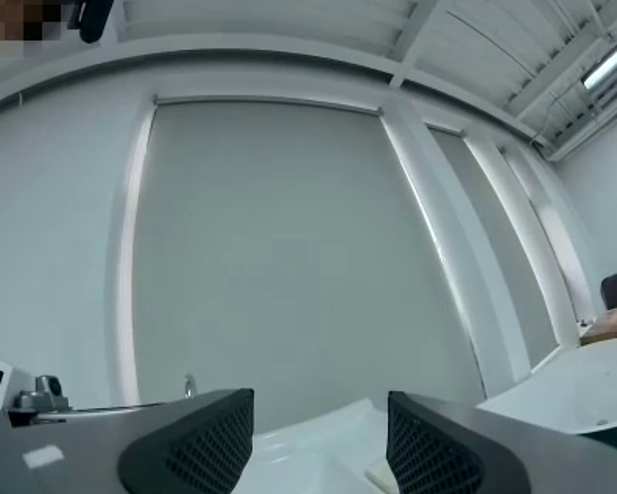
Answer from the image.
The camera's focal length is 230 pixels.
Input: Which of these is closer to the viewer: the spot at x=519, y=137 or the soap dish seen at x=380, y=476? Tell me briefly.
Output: The soap dish seen at x=380, y=476, it seems.
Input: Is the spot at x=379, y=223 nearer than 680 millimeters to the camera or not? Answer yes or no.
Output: No.
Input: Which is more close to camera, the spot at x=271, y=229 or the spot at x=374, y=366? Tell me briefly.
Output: Looks like the spot at x=374, y=366.
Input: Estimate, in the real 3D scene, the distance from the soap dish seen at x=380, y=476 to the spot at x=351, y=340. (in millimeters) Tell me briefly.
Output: Roughly 602 millimeters in a straight line.
